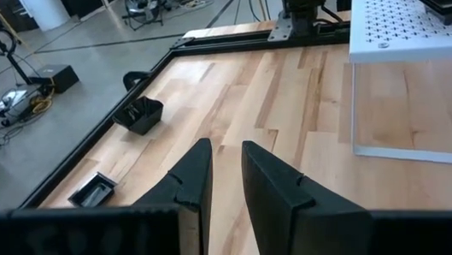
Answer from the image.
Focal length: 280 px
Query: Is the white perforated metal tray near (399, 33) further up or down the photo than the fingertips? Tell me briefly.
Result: The white perforated metal tray near (399, 33) is further up in the photo.
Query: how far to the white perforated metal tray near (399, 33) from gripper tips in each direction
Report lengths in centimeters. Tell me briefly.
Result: Move the gripper 19.6 centimetres right, 2.6 centimetres up and 20.0 centimetres forward.
